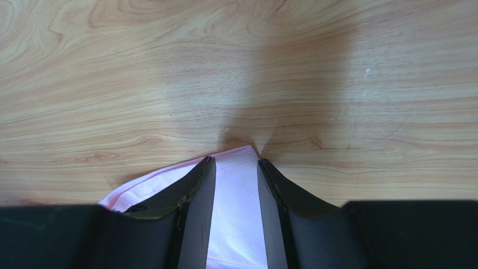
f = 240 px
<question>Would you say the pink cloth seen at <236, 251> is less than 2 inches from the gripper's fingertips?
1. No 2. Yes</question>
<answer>1.</answer>
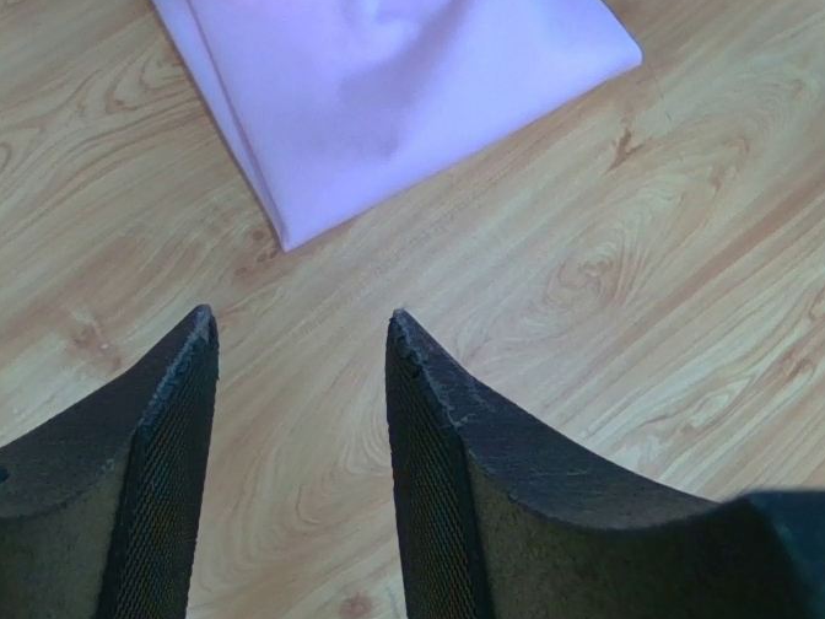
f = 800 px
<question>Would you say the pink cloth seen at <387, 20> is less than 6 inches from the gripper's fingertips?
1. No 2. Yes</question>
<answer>1.</answer>
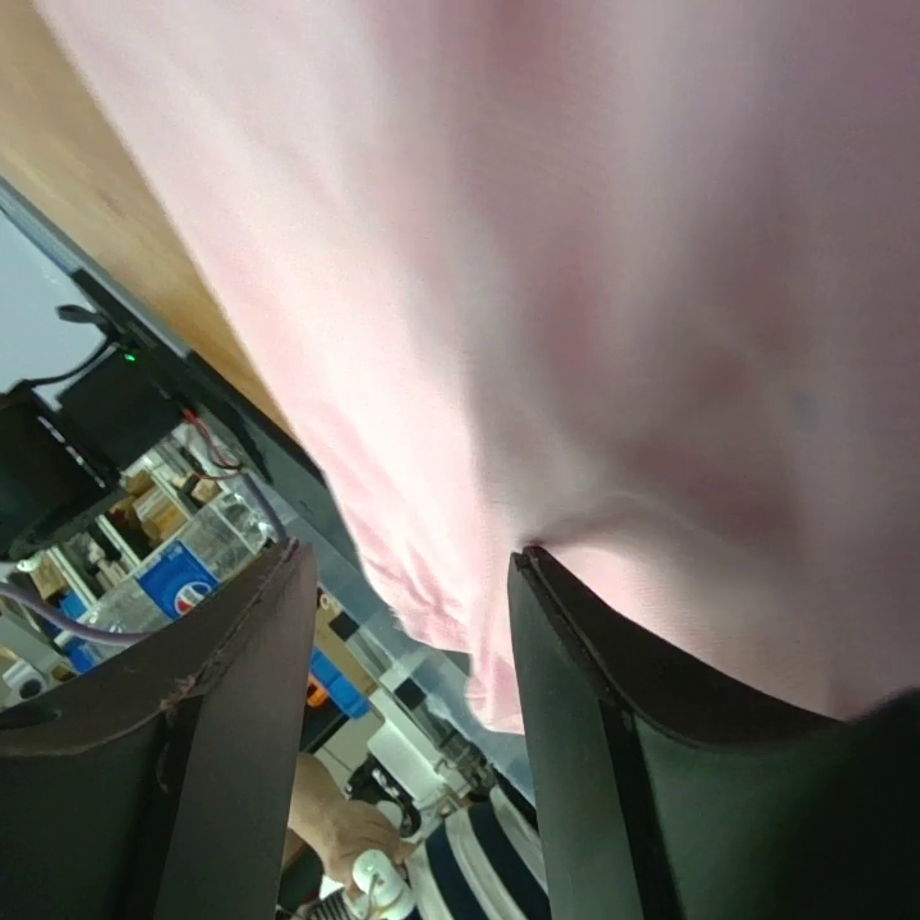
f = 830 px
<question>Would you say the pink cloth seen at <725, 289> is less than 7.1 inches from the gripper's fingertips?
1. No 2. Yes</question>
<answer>2.</answer>
